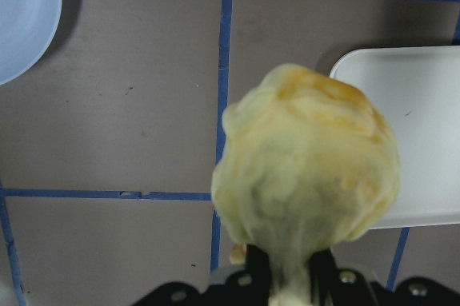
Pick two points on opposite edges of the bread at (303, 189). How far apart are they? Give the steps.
Actual size ≈ 6.8 cm
Edges: (225, 133), (363, 233)
Size in the image = √((363 - 225)² + (233 - 133)²) = 170 px
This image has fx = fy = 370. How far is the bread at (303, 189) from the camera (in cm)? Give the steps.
Depth = focal length × actual size / size in the image = 370 × 6.8 / 170 = 14.8 cm
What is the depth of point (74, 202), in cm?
42.3
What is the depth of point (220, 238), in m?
0.455
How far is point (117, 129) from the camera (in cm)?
39.4
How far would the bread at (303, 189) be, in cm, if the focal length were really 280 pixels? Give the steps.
Depth = focal length × actual size / size in the image = 280 × 6.8 / 170 = 11.2 cm
